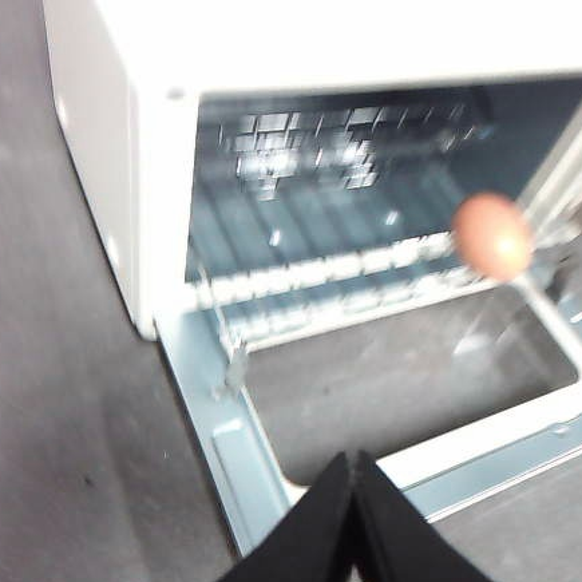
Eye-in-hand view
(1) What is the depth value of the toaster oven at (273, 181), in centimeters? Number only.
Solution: 48.1
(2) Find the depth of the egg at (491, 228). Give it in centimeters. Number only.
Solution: 40.2
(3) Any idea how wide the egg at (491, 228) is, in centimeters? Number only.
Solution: 6.2
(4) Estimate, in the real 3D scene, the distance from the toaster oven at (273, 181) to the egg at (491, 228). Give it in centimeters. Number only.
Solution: 18.1
